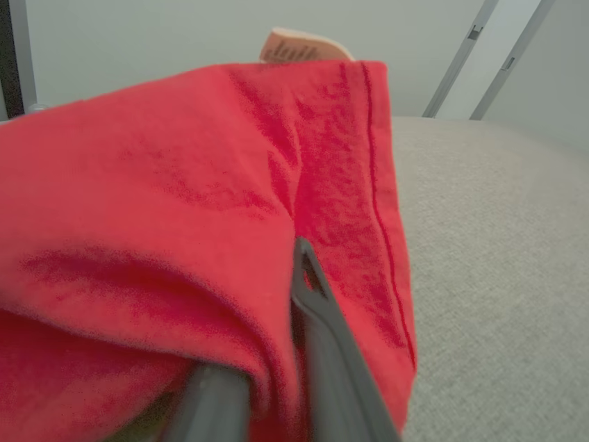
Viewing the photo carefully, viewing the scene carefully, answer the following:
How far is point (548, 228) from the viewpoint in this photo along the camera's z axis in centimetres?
32.2

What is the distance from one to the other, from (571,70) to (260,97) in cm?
95.2

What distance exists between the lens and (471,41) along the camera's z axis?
96.2 centimetres

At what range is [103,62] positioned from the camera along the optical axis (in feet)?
1.64

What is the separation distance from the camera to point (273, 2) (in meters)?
0.60

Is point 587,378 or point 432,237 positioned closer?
point 587,378

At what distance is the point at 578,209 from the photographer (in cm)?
38.6

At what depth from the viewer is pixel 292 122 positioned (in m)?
0.11

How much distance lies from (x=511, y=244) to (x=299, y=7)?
22.48 inches

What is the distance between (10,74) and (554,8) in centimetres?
107.3

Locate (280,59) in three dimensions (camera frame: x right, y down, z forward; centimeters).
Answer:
(-0.5, -5.6, 12.0)

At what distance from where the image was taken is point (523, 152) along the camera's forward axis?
52.0 cm

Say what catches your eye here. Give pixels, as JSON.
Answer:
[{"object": "red garment", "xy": [117, 225]}]

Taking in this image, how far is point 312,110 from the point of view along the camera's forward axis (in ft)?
0.38

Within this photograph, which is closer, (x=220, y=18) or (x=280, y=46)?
(x=280, y=46)

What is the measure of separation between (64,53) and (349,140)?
531 mm

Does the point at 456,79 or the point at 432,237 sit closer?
the point at 432,237

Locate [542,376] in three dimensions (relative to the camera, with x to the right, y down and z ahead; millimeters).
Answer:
(129, 81, 175)
